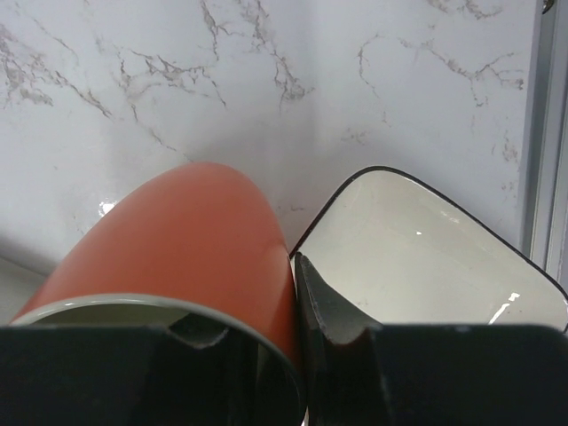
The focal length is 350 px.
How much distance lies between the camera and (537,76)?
197mm

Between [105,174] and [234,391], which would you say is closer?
[234,391]

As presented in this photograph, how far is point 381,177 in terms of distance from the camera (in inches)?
7.52

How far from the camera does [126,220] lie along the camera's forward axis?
9.9cm

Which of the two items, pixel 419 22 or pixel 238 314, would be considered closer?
pixel 238 314

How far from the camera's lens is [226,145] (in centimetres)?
18.2

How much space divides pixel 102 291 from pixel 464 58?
19.6cm

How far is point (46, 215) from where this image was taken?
18.5cm

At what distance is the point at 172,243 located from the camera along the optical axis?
9.0 cm

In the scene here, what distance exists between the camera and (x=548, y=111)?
0.203 m

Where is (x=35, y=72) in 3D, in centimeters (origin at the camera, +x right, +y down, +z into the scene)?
(-12.1, -6.9, 16.8)

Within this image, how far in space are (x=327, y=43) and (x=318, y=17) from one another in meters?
0.013

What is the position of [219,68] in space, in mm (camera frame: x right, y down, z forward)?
(-31, -73, 173)

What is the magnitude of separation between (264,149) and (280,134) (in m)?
0.011

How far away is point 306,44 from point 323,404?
16.3 cm

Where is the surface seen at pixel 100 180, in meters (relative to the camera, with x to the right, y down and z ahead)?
(-0.096, -0.018, 0.182)

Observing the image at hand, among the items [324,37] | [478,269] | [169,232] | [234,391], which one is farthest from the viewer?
[478,269]

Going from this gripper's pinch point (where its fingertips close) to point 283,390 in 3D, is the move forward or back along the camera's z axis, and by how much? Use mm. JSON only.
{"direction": "back", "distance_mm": 44}

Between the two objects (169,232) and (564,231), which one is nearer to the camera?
(169,232)

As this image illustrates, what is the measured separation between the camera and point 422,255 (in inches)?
8.03

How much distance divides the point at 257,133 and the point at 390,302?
127 millimetres

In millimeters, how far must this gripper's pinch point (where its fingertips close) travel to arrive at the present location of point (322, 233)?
55

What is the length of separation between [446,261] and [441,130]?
0.077 m

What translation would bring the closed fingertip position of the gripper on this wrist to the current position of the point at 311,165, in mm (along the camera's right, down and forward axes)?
(17, -47, 38)

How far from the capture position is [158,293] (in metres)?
0.075

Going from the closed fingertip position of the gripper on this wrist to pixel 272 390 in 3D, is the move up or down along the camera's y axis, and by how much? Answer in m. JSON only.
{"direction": "down", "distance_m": 0.034}

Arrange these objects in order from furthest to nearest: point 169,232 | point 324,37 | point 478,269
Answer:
point 478,269, point 324,37, point 169,232
